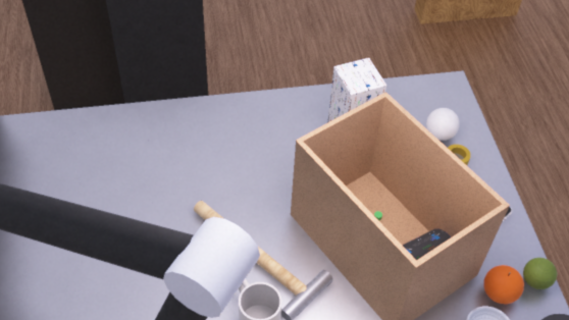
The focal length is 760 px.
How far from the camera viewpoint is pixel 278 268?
1.343 m

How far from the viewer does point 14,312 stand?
1.298 meters

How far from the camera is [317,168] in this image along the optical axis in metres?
1.256

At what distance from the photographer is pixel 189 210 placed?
144.5 centimetres

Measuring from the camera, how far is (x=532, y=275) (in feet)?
4.373

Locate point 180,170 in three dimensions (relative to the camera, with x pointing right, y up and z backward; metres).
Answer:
(-0.206, -0.021, -1.504)

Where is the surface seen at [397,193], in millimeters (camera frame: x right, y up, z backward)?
(217, -64, -1465)

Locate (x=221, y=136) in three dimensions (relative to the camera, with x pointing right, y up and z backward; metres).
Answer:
(-0.130, 0.049, -1.564)

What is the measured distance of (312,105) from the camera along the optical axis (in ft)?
5.340

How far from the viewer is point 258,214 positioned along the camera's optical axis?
4.740 ft

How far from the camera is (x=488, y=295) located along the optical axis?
132.6 cm

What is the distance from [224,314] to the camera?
1.311 m

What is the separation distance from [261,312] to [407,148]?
38.9 centimetres
